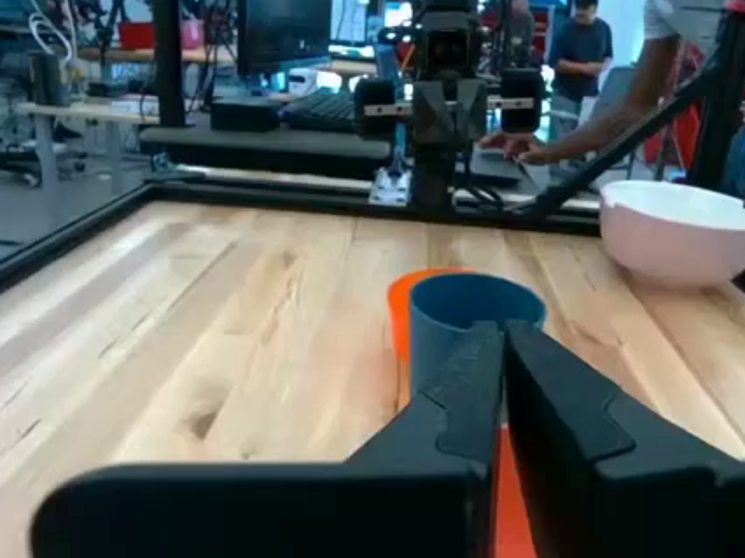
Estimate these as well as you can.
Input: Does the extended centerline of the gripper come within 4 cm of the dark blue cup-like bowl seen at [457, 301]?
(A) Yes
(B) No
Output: (B)
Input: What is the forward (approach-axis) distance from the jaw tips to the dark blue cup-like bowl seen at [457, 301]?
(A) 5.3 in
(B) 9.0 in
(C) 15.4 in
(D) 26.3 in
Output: (B)
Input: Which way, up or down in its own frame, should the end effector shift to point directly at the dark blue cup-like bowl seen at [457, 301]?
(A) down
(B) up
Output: (A)
